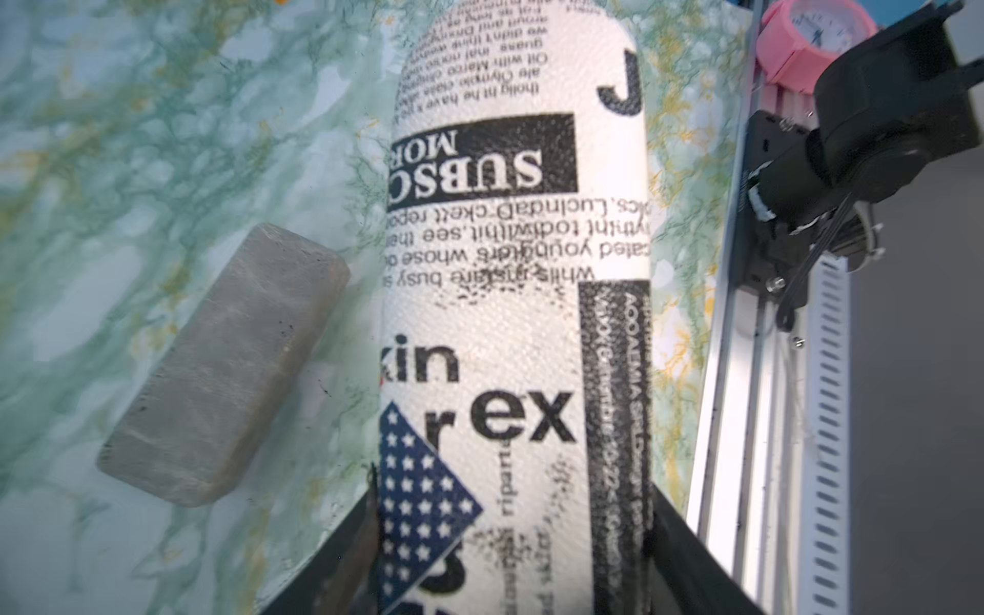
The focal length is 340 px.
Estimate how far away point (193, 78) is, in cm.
30.8
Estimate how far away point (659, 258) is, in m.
0.320
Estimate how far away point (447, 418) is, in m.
0.068
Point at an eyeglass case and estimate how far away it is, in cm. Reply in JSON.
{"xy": [511, 240], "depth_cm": 6.9}
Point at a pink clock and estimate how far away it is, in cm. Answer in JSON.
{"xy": [808, 37], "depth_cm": 39.7}
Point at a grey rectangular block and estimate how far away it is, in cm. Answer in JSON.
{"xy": [223, 367], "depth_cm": 21.7}
